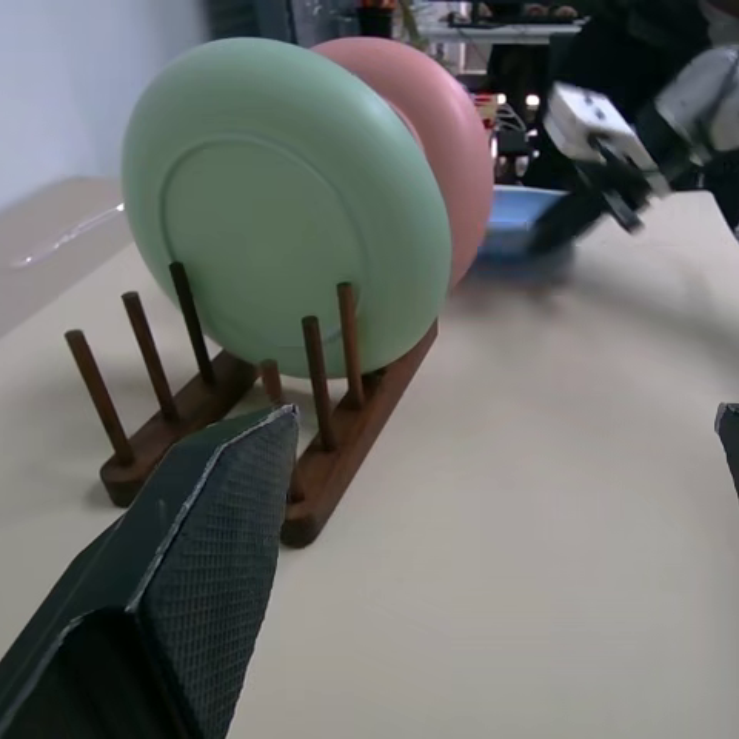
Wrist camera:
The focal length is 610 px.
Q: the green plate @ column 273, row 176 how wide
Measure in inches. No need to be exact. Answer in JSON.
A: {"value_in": 7}
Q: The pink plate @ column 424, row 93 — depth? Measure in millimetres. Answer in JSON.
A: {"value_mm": 358}
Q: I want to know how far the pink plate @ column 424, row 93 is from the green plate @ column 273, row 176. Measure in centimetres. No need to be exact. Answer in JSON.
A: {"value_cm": 12}
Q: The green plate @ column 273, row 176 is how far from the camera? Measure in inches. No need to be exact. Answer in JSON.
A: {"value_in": 11}
